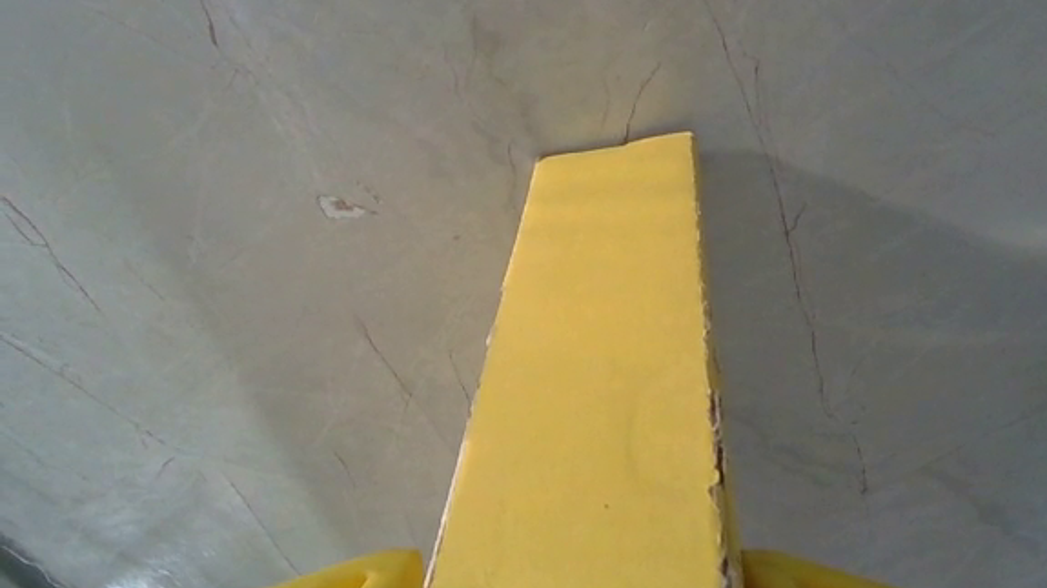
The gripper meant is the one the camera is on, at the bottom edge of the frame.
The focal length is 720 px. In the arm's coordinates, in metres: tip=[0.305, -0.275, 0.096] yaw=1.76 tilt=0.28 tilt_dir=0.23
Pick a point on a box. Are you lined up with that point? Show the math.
Box: pixel (601, 423)
Going straight down, the gripper lands at: (570, 237)
Error right in the image ≈ 0.003 m
Error up in the image ≈ 0.022 m (measured parallel to the ground, though from here the point appears below the landing spot)
Image right, in the arm's axes = (cos(yaw), sin(yaw)) = (cos(1.76), sin(1.76)) = (-0.188, 0.982)
Image up, in the arm's axes = (-sin(yaw), cos(yaw)) = (-0.982, -0.188)
Move = error right * image right + error up * image up = 0.003 * (-0.188, 0.982) + 0.022 * (-0.982, -0.188) = (-0.022, -0.001) m
Target = tip + move = (0.305, -0.275) + (-0.022, -0.001) = (0.283, -0.276) m
Length of the move = sqrt((-0.022)^2 + (-0.001)^2) = 0.022 m
Lined up (within 0.02 m)? 0.022 >= 0.02, so no
